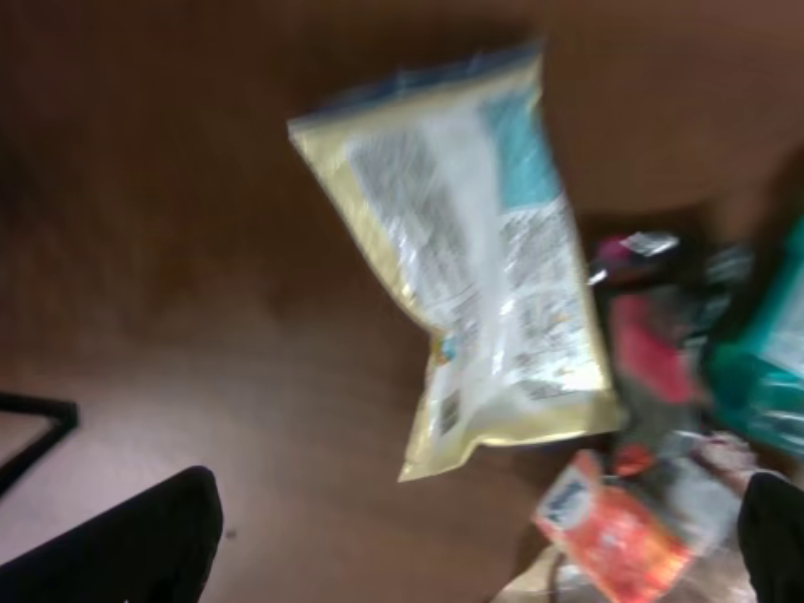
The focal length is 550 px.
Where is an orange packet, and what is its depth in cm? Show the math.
Pixel: (592, 518)
Opposite edges: (578, 565), (640, 504)
Span in the image = √((640 − 578)² + (565 − 504)²) = 87 px
Actual span ≈ 4.8 cm
Distance = focal length × actual span ÷ span in the image = 550 × 4.8 ÷ 87 = 30.3 cm
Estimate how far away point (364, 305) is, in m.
0.34
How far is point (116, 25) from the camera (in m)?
0.35
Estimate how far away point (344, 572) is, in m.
0.37
